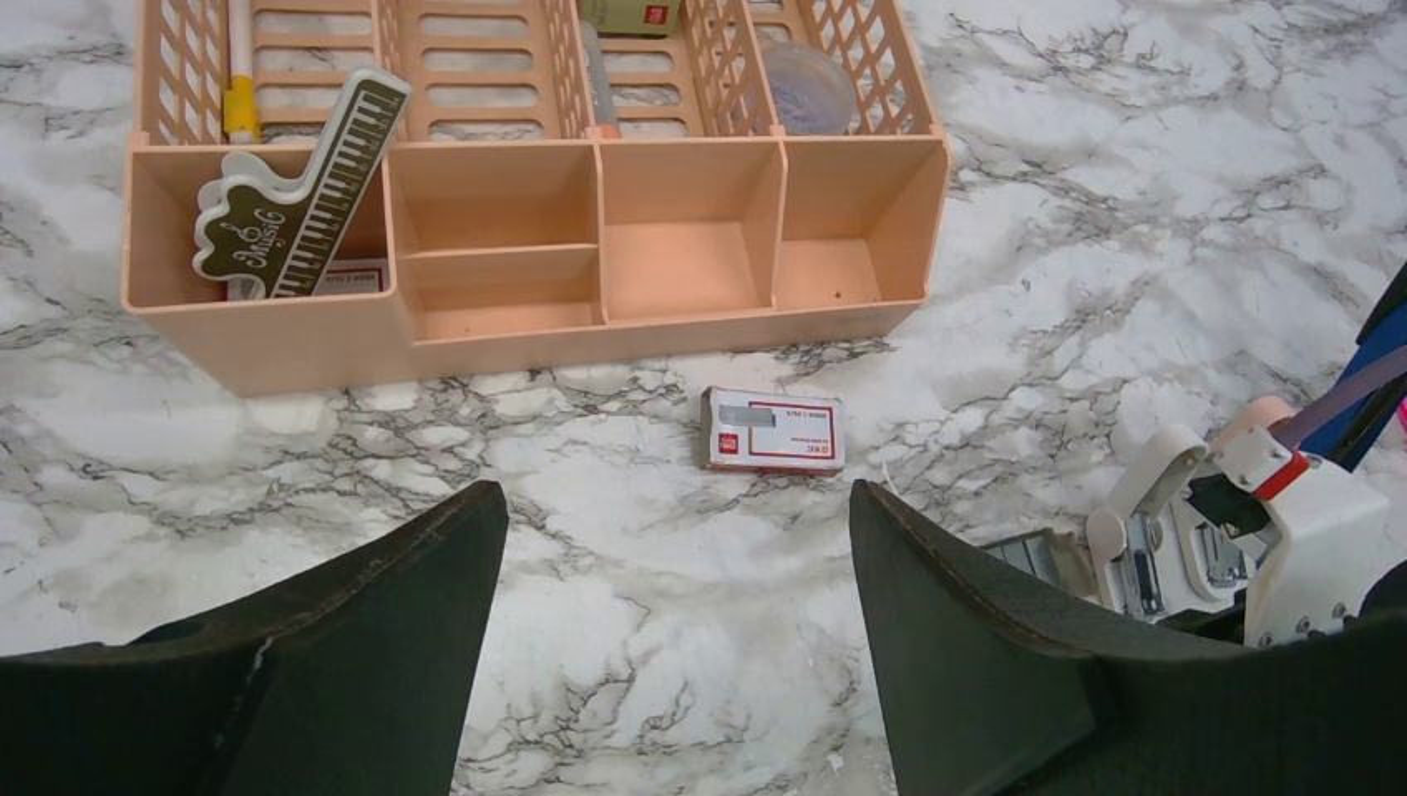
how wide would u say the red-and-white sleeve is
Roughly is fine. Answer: About 36 mm
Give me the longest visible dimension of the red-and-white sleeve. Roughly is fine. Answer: About 70 mm
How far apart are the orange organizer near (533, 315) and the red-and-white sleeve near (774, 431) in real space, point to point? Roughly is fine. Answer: About 127 mm
